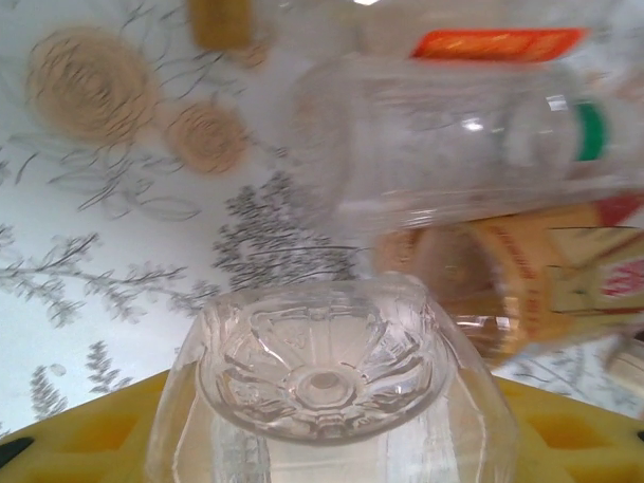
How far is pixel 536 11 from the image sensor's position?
14.3 centimetres

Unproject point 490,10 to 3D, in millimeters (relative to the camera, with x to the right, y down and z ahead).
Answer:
(57, -79, 138)

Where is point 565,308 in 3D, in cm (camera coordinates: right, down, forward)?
(9.2, 2.5, 15.3)

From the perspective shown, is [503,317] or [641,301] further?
[641,301]

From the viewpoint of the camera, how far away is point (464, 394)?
0.084 m

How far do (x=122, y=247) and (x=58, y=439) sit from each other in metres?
0.098

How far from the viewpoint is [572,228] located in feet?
0.535

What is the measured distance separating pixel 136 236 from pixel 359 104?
0.308ft

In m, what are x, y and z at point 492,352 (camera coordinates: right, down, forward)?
(0.064, 0.042, 0.154)

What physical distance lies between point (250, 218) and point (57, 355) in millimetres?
86

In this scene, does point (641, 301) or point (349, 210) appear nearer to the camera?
point (349, 210)

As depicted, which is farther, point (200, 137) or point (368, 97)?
point (200, 137)

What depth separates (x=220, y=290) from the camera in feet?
0.552

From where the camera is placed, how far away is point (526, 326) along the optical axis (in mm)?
147

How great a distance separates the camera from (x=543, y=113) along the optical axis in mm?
160

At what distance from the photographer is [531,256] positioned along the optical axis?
5.96 inches

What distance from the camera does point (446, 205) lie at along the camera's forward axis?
14.3cm

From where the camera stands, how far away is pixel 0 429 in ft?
0.473

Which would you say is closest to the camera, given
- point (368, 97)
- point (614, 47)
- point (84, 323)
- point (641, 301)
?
point (368, 97)

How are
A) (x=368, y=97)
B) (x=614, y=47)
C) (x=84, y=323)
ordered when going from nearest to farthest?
(x=368, y=97) < (x=84, y=323) < (x=614, y=47)

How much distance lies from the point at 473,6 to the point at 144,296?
0.156m

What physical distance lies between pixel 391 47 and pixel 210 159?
0.078m
